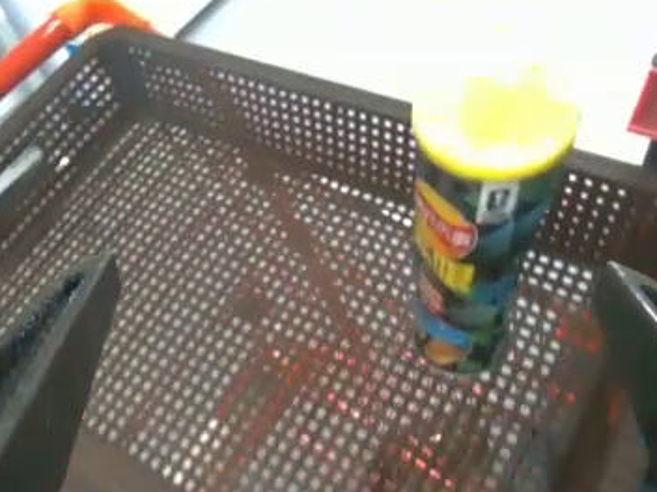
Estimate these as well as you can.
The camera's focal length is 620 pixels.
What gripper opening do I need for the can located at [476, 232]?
6.2 cm
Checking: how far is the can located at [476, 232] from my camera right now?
29.1 cm
